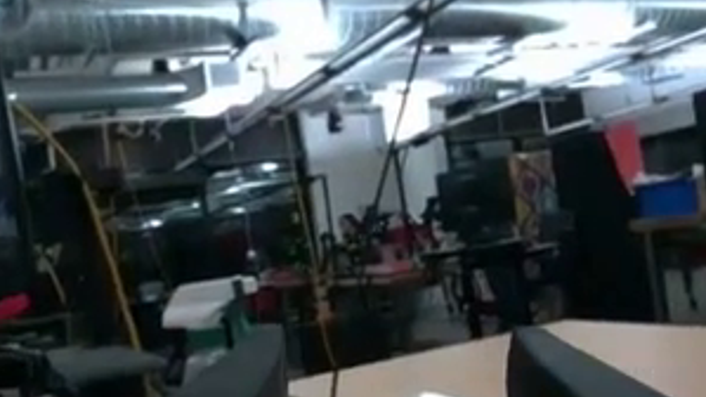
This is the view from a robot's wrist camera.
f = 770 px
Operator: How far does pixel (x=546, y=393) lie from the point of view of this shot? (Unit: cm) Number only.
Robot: 9.1
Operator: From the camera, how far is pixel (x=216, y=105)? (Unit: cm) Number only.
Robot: 557.9
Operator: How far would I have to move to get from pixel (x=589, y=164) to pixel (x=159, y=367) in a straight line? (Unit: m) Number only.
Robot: 3.460
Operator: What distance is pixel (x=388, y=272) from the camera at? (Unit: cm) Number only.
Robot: 510.2
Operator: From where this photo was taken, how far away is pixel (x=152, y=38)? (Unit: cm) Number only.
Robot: 465.9
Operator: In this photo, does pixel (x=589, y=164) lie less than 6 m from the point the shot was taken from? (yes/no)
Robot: Yes
